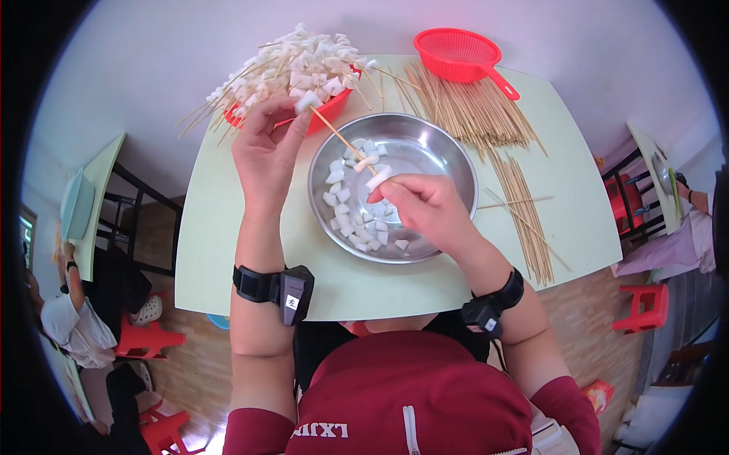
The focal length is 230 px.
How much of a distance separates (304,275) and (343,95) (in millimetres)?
267

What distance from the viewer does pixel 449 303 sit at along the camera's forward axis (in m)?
0.319

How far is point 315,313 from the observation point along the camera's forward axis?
301 millimetres

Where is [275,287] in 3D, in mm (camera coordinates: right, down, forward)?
(-112, 71, 233)

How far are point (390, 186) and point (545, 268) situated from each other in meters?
0.320

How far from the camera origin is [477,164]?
1.266ft

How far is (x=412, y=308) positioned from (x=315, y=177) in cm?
23.4

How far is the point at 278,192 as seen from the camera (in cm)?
21.6

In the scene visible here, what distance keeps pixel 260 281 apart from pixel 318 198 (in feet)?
0.485

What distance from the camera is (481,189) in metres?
0.370

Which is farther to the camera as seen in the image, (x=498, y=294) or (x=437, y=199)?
(x=498, y=294)

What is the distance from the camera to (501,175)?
1.242 ft

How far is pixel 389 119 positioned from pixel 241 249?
297mm

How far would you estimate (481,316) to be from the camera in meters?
0.224

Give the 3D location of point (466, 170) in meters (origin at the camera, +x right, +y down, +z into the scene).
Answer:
(0.138, -0.082, 0.337)

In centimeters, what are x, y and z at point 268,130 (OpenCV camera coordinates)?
(-11.8, -10.1, 22.0)

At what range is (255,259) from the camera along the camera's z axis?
22.0 cm

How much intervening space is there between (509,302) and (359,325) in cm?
78.3

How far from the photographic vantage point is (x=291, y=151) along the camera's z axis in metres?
0.206
